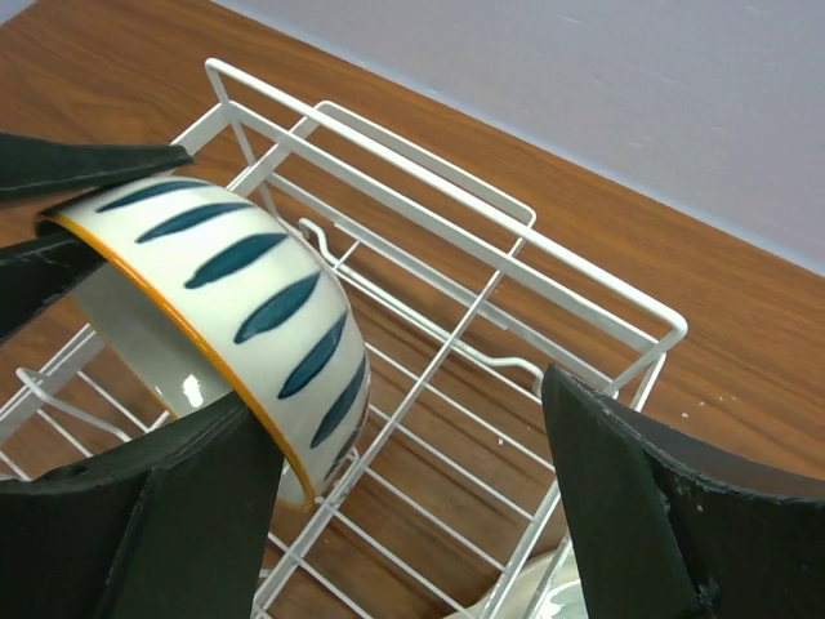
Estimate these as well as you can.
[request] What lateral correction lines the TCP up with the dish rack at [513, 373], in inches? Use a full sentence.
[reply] The lateral offset of the dish rack at [513, 373] from the gripper fingertips is 2.3 in to the right.
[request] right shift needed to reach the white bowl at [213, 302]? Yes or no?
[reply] no
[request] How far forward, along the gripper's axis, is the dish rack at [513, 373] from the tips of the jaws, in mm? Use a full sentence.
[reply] The fingertips would draw even with the dish rack at [513, 373] after a forward move of 97 mm.
